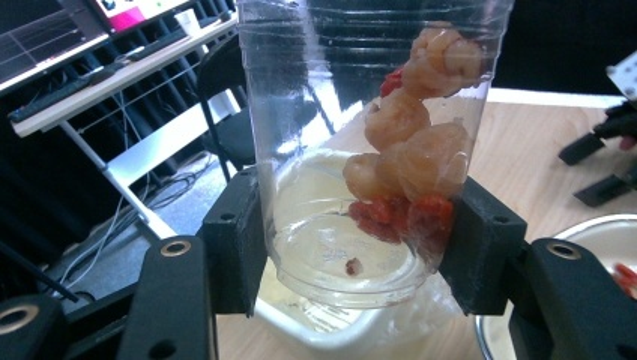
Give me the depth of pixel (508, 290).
Looks like 0.07 m.
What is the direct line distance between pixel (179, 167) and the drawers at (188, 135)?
I can't tell, because I don't see any drawers.
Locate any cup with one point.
(361, 150)
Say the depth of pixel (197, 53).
Roughly 1.83 m from the viewpoint.
